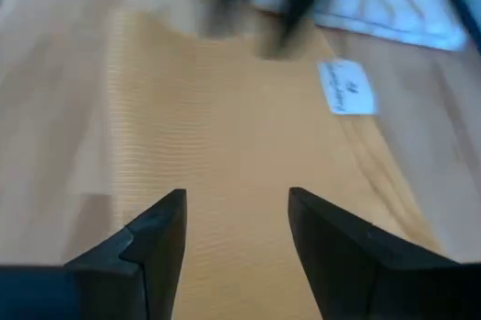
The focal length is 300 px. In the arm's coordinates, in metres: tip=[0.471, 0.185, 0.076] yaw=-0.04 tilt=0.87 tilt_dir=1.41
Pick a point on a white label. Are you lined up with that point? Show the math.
White label: at (346, 85)
Where the gripper would land if it went straight down: (206, 250)
Error right in the image ≈ 0.123 m
Error up in the image ≈ 0.147 m
Image right, in the arm's axes = (cos(yaw), sin(yaw)) = (cos(-0.04), sin(-0.04)) = (0.999, -0.040)
Image up, in the arm's axes = (-sin(yaw), cos(yaw)) = (0.040, 0.999)
Move = error right × image right + error up × image up = 0.123 × (0.999, -0.040) + 0.147 × (0.040, 0.999) = (0.129, 0.142) m
Target = tip + move = (0.471, 0.185) + (0.129, 0.142) = (0.600, 0.327) m
Length of the move = √(0.129² + 0.142²) = 0.192 m
Lined up (within 0.02 m)? 0.192 ≥ 0.02, so no
